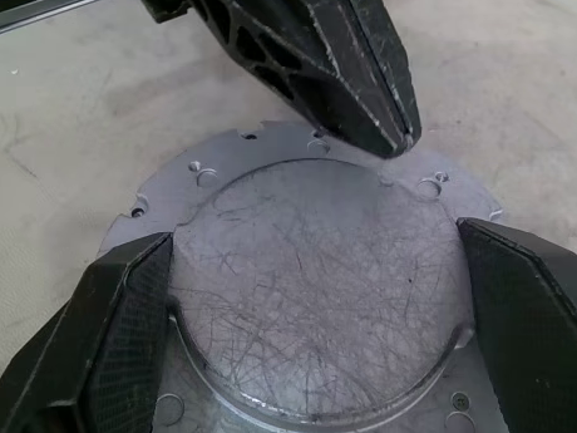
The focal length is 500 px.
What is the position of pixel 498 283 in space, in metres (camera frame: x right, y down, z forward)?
(0.037, 0.012, 0.088)

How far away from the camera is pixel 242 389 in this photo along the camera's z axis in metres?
0.088

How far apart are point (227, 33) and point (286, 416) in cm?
8.1

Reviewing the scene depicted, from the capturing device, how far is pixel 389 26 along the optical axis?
9.2 centimetres

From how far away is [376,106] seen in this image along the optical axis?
9.1cm

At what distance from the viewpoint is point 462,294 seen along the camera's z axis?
99 mm

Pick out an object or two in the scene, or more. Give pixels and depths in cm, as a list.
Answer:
- lid (321, 284): 9.8 cm

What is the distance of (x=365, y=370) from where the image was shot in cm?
9.0

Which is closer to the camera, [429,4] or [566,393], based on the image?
[566,393]

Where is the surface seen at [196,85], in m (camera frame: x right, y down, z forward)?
(-0.030, -0.043, 0.161)

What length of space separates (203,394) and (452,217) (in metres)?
0.063

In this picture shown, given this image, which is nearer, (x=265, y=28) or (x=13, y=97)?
(x=265, y=28)

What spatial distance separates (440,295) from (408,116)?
35 millimetres

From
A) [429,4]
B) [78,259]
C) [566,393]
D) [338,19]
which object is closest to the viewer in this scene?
[566,393]

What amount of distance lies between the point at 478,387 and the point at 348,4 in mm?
73

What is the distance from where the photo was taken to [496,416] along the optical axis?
8.8cm

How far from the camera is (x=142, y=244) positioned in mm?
93

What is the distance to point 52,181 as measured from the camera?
13.9cm
